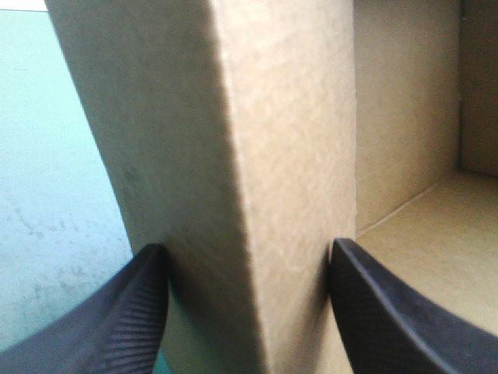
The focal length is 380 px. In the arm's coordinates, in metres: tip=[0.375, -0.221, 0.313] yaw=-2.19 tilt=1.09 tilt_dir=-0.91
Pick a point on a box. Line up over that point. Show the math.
Box: pixel (257, 156)
Where the gripper would land: (250, 268)
Gap right in the image ~ -0.024 m
Gap up in the image ~ 0.000 m
Image right, in the arm's axes = (cos(yaw), sin(yaw)) = (cos(-2.19), sin(-2.19)) = (-0.580, -0.814)
Image up, in the arm's axes = (-sin(yaw), cos(yaw)) = (0.814, -0.580)
Move = gap right * image right + gap up * image up = -0.024 * (-0.580, -0.814) + 0.000 * (0.814, -0.580) = (0.014, 0.020) m
Target = tip + move = (0.375, -0.221) + (0.014, 0.020) = (0.389, -0.201) m
Distance to move = sqrt(0.014**2 + 0.020**2) = 0.024 m
Lined up to begin with (within 0.02 m)? 0.024 >= 0.02, so no
